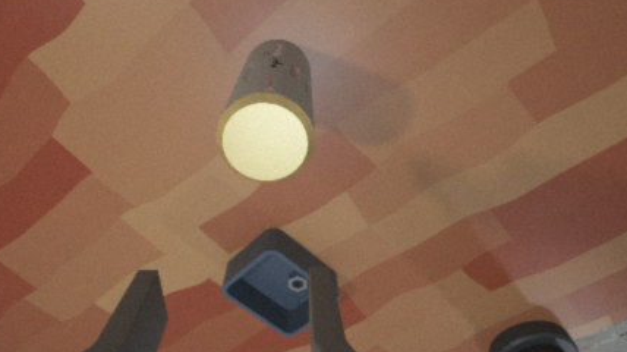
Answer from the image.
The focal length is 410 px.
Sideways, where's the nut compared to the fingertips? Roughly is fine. Right 1 in
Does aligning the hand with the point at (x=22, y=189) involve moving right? Nope
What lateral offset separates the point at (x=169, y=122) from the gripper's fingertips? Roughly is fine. Left 3 in
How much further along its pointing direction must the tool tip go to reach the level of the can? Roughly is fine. 4 in
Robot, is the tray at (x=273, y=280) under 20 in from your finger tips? Yep
